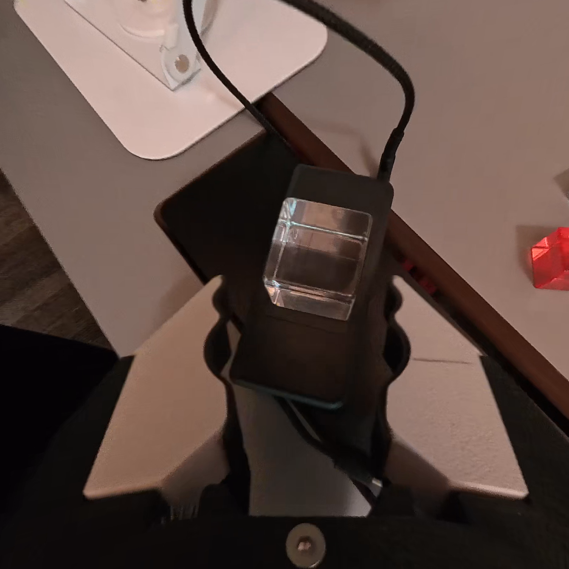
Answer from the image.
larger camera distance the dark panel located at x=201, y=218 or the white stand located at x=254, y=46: the white stand
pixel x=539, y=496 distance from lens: 0.054 m
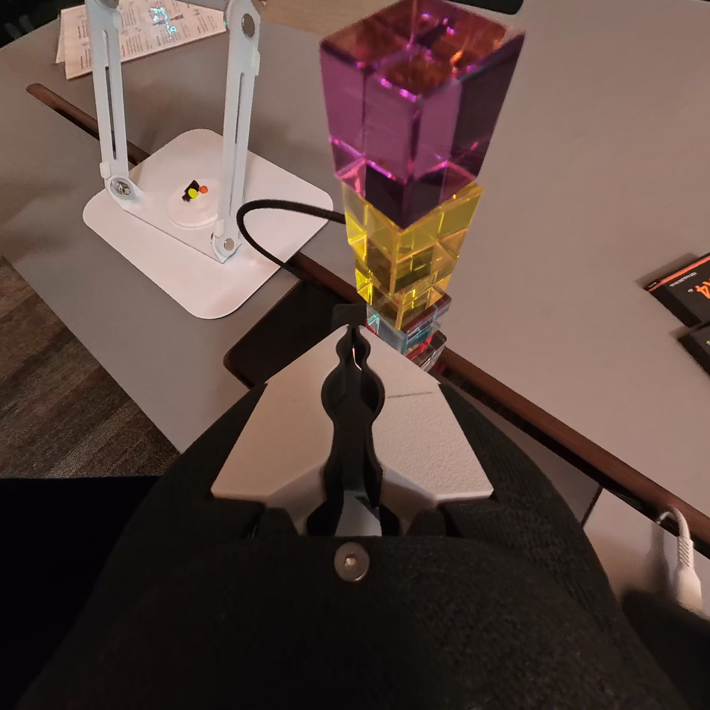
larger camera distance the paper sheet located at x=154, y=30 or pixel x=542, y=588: the paper sheet located at x=154, y=30
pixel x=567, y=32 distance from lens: 0.363 m
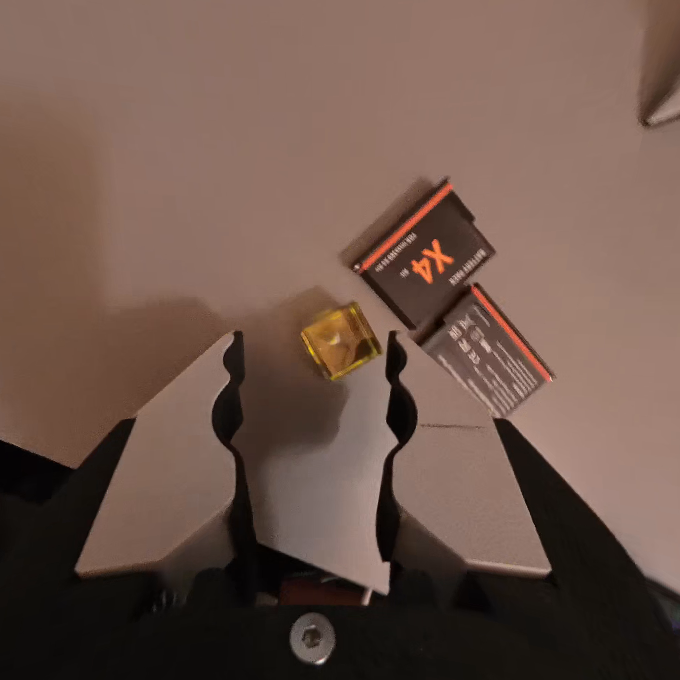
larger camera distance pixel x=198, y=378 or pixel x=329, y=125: pixel x=329, y=125
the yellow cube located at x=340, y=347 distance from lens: 0.165 m
